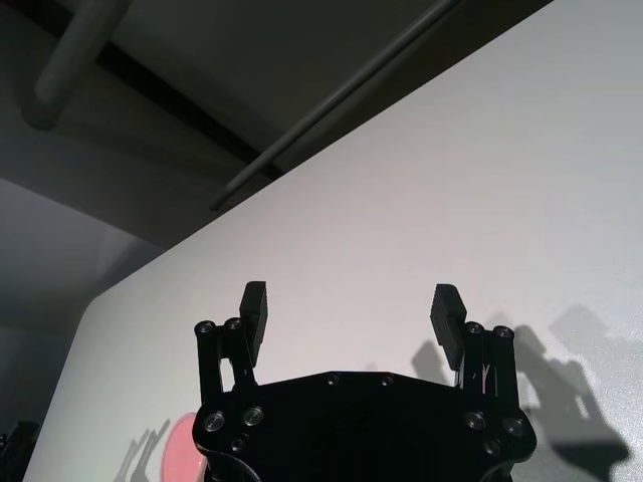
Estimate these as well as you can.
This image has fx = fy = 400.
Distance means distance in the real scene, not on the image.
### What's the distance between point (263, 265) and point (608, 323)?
310 millimeters

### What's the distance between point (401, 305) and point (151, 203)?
623 millimeters

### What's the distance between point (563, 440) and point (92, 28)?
689 millimeters

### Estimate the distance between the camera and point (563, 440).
190 millimeters

